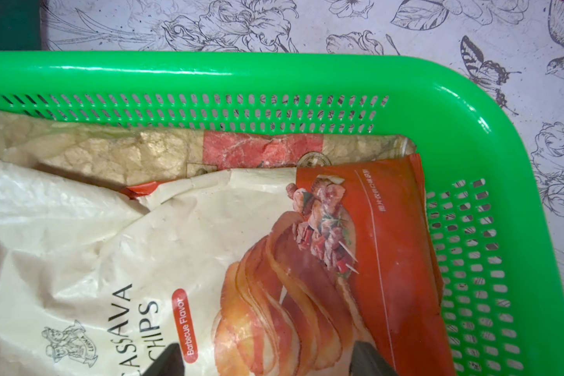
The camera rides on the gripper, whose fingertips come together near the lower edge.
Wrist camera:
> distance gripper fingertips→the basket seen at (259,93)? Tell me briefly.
Distance from the fingertips to the basket: 136 millimetres.
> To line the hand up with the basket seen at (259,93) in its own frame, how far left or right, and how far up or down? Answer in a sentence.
Move 8 millimetres left and 75 millimetres up.
